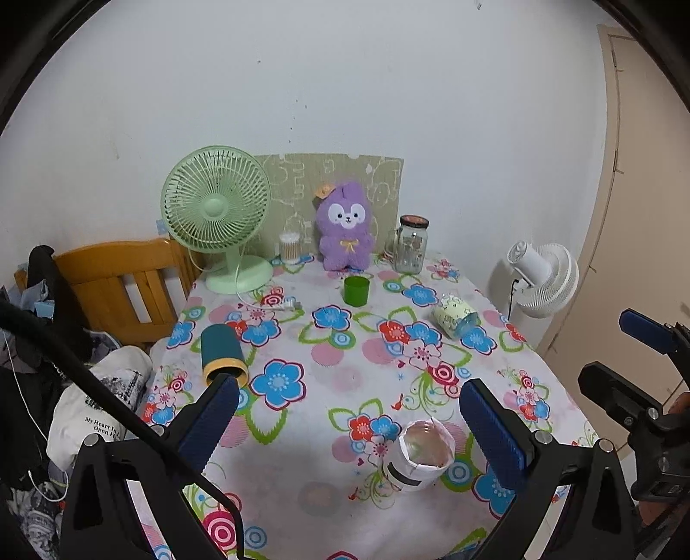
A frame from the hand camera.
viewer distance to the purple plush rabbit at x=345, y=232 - 62.6 centimeters
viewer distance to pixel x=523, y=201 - 78.6 centimeters
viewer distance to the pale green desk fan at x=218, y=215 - 42.2 centimeters
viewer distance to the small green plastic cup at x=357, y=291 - 52.7 centimeters
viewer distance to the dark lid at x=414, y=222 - 60.7 centimeters
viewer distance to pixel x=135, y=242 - 55.3 centimeters
